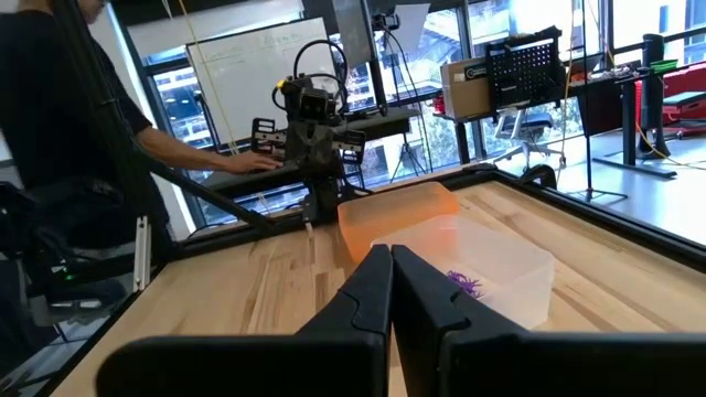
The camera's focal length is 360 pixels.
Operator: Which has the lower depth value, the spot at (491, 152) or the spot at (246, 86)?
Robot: the spot at (246, 86)
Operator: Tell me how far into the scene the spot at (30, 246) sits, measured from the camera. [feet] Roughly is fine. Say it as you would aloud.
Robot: two feet
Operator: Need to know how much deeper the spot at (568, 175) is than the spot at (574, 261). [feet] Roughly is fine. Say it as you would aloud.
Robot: eight feet
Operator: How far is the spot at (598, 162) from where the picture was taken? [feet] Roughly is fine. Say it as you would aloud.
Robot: ten feet
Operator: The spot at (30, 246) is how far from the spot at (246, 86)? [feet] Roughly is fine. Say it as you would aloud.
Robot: nine feet
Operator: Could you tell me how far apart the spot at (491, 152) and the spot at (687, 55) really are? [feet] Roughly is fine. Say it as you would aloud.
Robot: seven feet
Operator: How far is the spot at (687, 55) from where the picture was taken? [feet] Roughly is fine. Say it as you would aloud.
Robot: eleven feet
